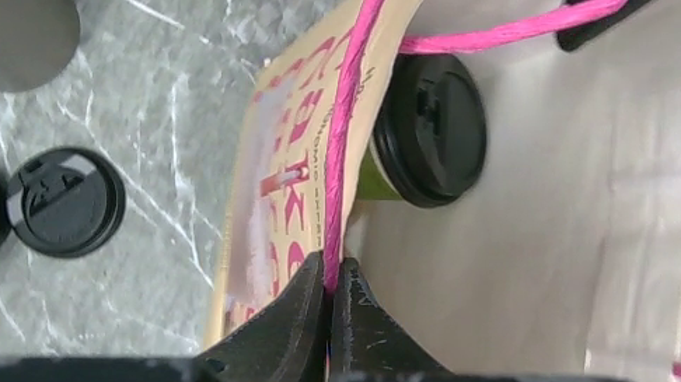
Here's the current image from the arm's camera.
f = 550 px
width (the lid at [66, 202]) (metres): 0.087
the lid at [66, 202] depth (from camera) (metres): 0.423
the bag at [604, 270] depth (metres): 0.242
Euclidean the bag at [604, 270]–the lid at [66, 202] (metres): 0.383
